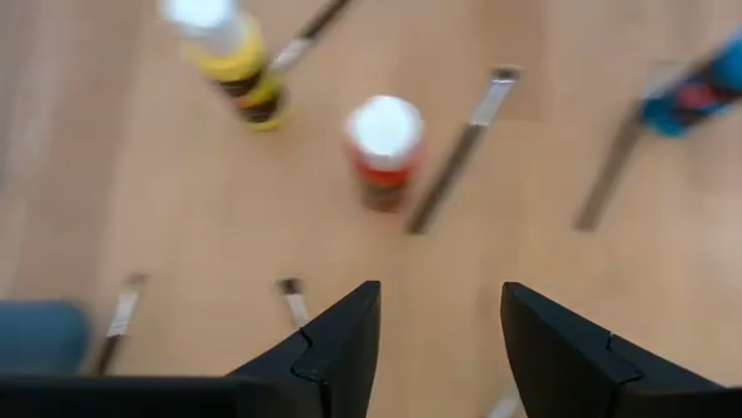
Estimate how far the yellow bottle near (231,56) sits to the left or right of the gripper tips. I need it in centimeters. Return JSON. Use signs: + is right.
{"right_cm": -9.1}
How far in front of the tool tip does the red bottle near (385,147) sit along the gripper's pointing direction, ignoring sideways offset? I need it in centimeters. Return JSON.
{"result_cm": 7.0}
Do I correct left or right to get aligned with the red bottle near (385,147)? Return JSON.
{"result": "left"}
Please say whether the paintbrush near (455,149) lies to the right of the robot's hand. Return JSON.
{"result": true}
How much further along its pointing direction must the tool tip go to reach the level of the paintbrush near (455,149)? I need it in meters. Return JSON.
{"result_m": 0.177}
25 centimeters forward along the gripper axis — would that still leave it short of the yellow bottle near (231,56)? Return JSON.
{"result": false}
